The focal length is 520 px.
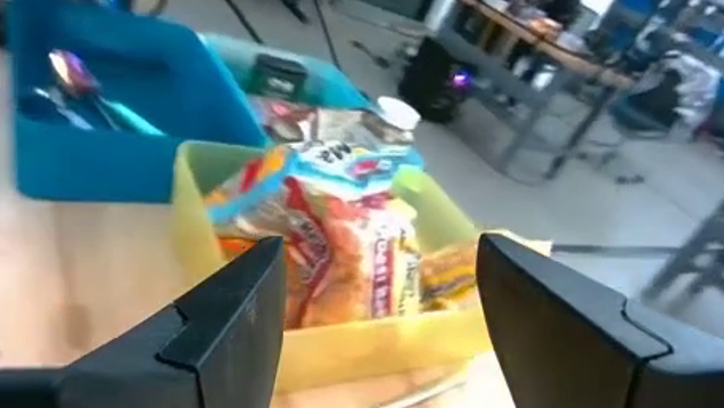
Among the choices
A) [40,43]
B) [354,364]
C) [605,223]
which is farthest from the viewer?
[605,223]

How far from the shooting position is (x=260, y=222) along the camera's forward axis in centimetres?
34.4

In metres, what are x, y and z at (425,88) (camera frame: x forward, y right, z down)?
(3.605, 0.442, -0.809)

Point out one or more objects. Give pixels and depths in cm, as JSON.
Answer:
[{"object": "yellow bin", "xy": [314, 337], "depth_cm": 29.1}]

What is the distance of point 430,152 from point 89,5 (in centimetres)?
273.7

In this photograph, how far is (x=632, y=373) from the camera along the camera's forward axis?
0.062m

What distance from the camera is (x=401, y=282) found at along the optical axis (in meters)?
0.326

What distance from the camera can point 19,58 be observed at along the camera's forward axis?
495 millimetres

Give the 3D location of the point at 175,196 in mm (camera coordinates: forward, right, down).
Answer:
(375, -136, -5)

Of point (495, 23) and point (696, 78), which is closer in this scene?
point (495, 23)

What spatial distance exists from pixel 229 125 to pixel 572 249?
107.24 inches

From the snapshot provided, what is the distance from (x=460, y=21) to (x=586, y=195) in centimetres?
154.9

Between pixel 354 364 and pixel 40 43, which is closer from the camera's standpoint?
pixel 354 364

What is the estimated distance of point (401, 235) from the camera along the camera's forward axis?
0.329 m

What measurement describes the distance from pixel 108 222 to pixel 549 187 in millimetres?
3518

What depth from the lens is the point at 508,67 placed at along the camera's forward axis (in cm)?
349.1

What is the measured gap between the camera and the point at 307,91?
674 millimetres

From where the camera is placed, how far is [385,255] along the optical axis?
1.042ft
